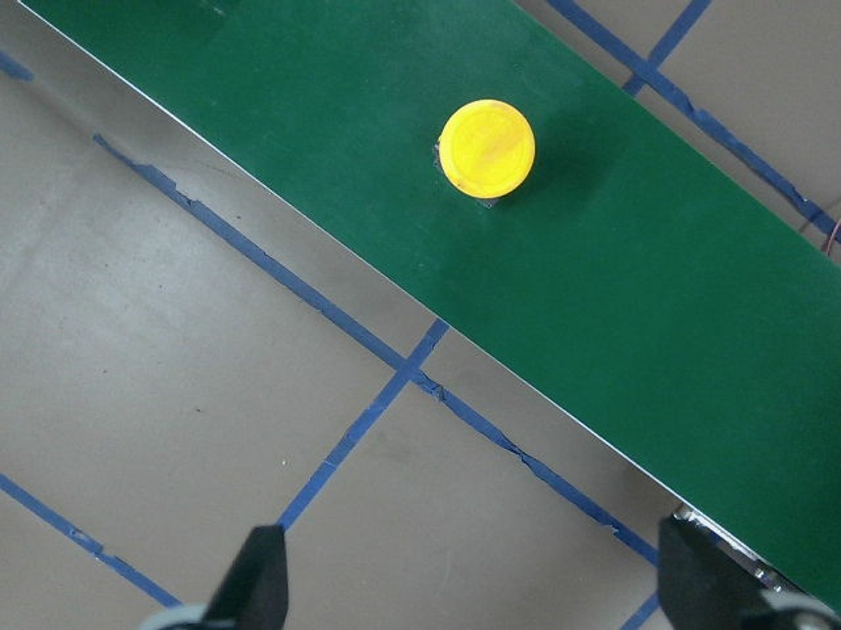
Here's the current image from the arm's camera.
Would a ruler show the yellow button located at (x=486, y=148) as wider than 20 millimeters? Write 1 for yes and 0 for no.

1

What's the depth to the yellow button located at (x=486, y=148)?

about 11.0 inches

